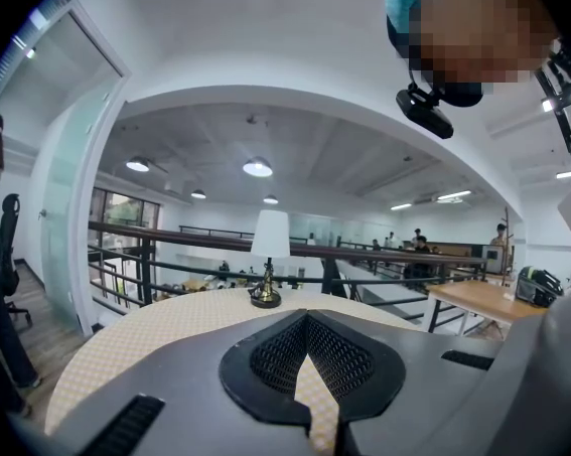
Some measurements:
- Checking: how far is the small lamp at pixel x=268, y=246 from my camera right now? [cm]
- The camera is 54.0 cm from the small lamp at pixel x=268, y=246.
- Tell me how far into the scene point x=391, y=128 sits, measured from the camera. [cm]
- Maybe 102.7 cm.
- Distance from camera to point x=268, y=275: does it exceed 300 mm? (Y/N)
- Y
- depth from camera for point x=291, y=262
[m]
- Its depth is about 5.907 m.
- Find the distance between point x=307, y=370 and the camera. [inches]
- I'd say 9.6 in.
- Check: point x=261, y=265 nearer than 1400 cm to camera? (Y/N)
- Y
